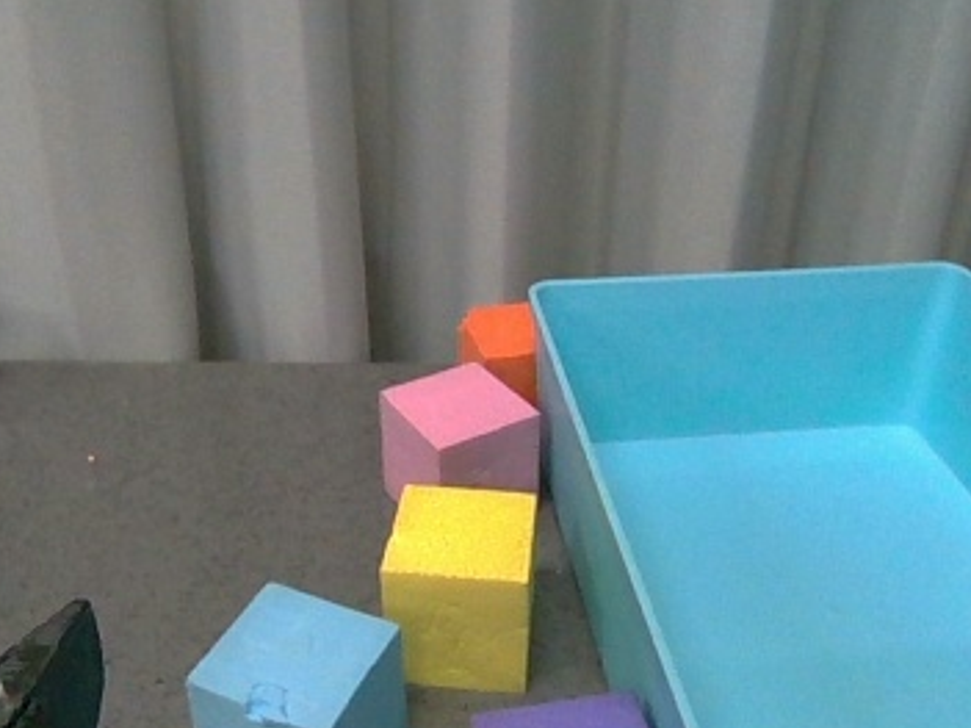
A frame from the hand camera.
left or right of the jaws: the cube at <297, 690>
left
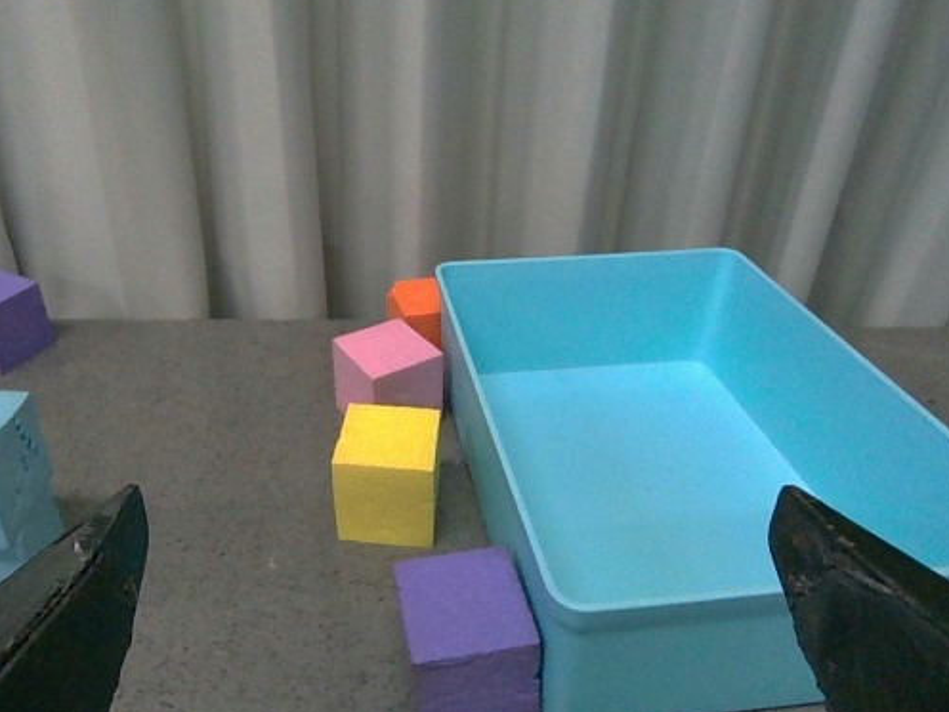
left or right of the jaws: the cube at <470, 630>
right
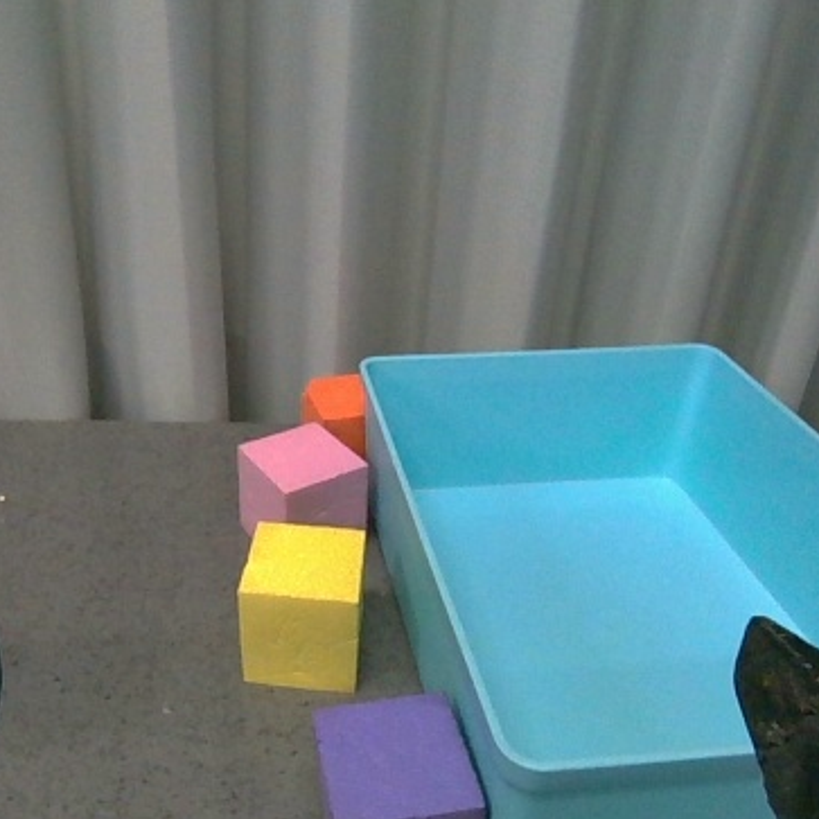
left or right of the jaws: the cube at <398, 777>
right
